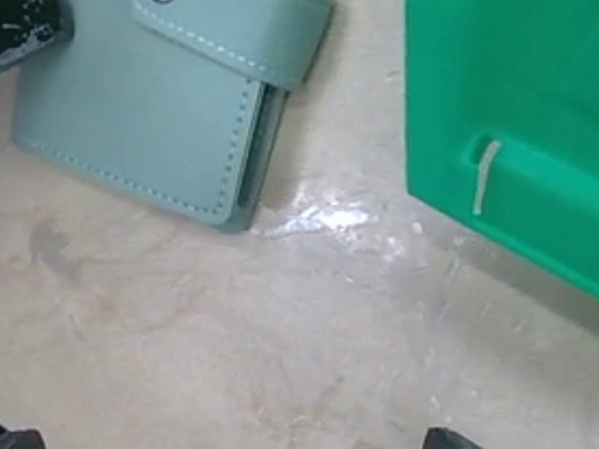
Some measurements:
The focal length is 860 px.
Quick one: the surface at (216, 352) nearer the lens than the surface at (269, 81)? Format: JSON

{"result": false}

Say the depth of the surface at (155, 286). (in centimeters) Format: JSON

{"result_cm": 24.2}

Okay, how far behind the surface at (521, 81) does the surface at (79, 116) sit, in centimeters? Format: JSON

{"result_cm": 6.8}

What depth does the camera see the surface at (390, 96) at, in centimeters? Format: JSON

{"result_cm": 20.4}

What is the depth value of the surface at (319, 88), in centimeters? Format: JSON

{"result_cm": 21.2}

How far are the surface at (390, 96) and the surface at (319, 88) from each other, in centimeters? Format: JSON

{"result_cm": 1.8}

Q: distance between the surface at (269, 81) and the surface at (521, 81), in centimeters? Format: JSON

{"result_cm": 6.5}

